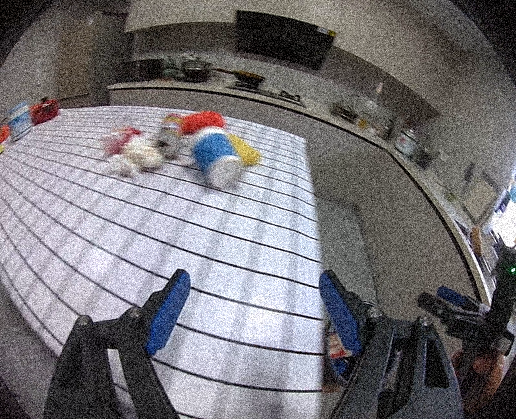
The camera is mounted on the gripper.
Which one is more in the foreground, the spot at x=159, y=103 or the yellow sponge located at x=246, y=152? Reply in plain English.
The yellow sponge located at x=246, y=152, by the look of it.
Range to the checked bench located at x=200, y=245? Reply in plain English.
Depth: 207 mm.
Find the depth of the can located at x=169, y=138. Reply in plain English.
Somewhere near 294 mm.
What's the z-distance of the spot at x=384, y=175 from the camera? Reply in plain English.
Estimated at 1424 mm.
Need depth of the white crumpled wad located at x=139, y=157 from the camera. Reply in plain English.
Looks like 259 mm.
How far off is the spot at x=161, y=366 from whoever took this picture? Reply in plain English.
The spot at x=161, y=366 sits about 111 mm away.
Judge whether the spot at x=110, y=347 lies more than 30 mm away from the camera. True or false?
true
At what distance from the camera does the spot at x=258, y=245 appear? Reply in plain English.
Estimated at 226 mm.
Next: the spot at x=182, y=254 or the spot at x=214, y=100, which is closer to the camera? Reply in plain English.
It's the spot at x=182, y=254.
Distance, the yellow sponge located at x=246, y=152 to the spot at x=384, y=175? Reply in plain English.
They're about 1619 mm apart.
